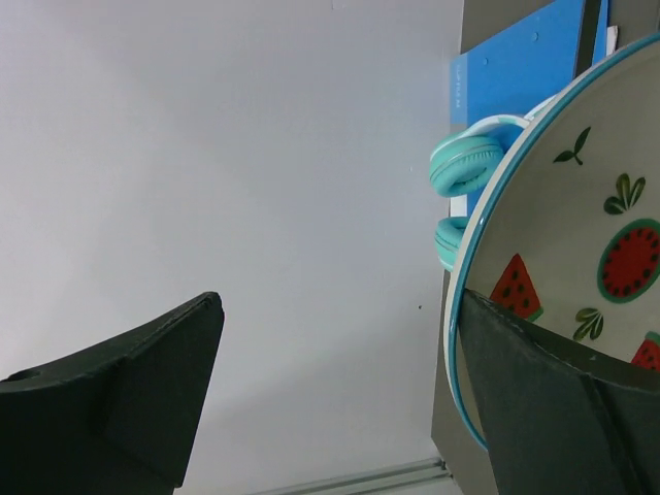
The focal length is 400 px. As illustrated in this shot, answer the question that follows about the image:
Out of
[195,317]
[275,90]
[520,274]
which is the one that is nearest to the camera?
[195,317]

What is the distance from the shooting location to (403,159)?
1.886ft

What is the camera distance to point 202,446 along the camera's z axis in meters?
0.655

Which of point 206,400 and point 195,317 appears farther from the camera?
point 206,400

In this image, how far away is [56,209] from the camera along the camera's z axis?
0.499 m

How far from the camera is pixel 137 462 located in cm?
8.9

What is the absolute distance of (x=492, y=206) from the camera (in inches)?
5.21

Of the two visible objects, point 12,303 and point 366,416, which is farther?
point 366,416

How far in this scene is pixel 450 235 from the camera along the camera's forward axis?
45.7cm

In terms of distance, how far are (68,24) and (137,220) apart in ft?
0.759

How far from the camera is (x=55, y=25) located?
444 millimetres

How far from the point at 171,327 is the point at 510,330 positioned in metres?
0.089

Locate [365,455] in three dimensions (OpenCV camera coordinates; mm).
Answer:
(56, 380, 734)

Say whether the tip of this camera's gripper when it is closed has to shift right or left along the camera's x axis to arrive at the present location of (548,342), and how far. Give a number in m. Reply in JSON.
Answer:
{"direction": "right", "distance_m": 0.049}

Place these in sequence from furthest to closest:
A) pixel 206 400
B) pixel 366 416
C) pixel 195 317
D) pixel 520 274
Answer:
pixel 366 416 → pixel 206 400 → pixel 520 274 → pixel 195 317

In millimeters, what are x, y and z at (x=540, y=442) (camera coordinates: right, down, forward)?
(45, 42, 87)

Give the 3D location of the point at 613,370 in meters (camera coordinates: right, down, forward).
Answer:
(0.053, 0.023, 0.076)

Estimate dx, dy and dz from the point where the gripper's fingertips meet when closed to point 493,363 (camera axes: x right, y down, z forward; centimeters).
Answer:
(4.4, 1.3, -3.6)

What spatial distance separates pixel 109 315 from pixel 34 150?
229 millimetres

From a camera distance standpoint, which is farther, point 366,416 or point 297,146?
point 366,416

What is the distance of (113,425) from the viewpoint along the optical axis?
80 millimetres

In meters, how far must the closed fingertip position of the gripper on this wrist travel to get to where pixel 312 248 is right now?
0.441

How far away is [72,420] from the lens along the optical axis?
68mm

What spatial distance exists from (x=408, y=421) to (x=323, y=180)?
1.531 ft

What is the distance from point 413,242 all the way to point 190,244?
1.066ft

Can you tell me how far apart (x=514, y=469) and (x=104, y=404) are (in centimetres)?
9.6

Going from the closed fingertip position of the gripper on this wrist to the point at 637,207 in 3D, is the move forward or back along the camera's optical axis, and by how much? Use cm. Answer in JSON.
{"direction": "forward", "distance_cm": 2.2}
